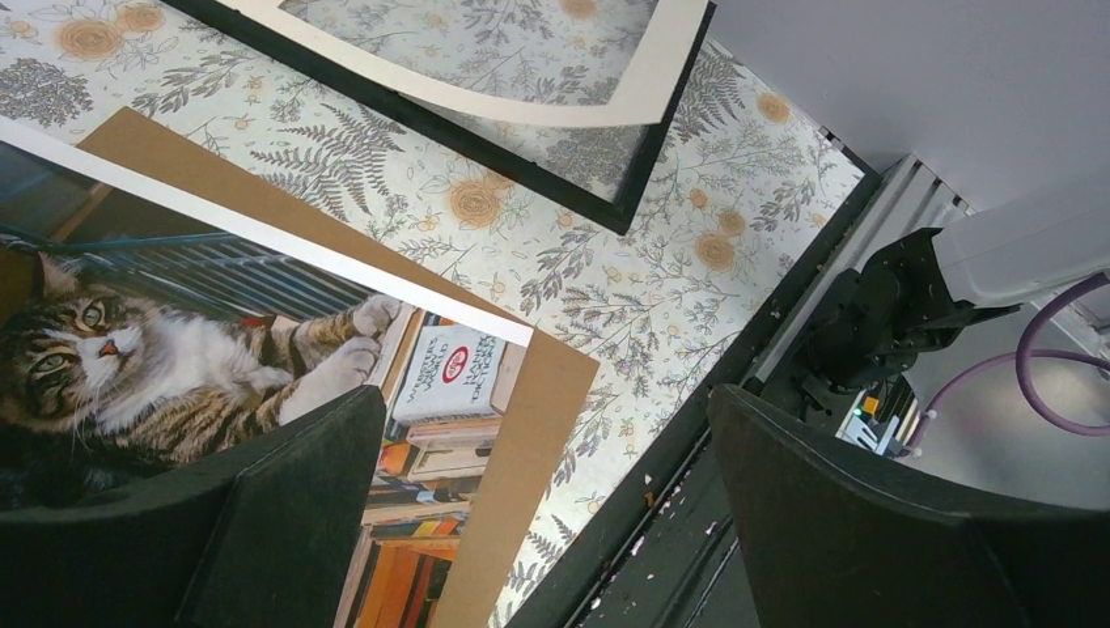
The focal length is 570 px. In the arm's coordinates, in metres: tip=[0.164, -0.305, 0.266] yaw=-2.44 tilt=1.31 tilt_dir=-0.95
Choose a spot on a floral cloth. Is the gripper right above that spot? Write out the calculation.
Floral cloth: at (645, 297)
Spot straight below the gripper: (445, 498)
Error right in the picture ≈ 0.153 m
Error up in the picture ≈ 0.168 m
Picture right, in the arm's axes = (cos(yaw), sin(yaw)) = (cos(-2.44), sin(-2.44)) = (-0.764, -0.645)
Picture up, in the arm's axes = (-sin(yaw), cos(yaw)) = (0.645, -0.764)
Move = error right × picture right + error up × picture up = 0.153 × (-0.764, -0.645) + 0.168 × (0.645, -0.764) = (-0.009, -0.227) m
Target = tip + move = (0.164, -0.305) + (-0.009, -0.227) = (0.155, -0.532) m
Length of the move = √((-0.009)² + (-0.227)²) = 0.227 m
Lined up (within 0.02 m)? 0.227 ≥ 0.02, so no
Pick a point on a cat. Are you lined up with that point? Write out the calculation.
Cat: at (140, 380)
Spot straight below the gripper: (445, 498)
Error right in the picture ≈ -0.194 m
Error up in the picture ≈ 0.063 m
Picture right, in the arm's axes = (cos(yaw), sin(yaw)) = (cos(-2.44), sin(-2.44)) = (-0.764, -0.645)
Picture up, in the arm's axes = (-sin(yaw), cos(yaw)) = (0.645, -0.764)
Move = error right × picture right + error up × picture up = -0.194 × (-0.764, -0.645) + 0.063 × (0.645, -0.764) = (0.189, 0.077) m
Target = tip + move = (0.164, -0.305) + (0.189, 0.077) = (0.353, -0.228) m
Length of the move = √(0.189² + 0.077²) = 0.204 m
Lined up (within 0.02 m)? 0.204 ≥ 0.02, so no
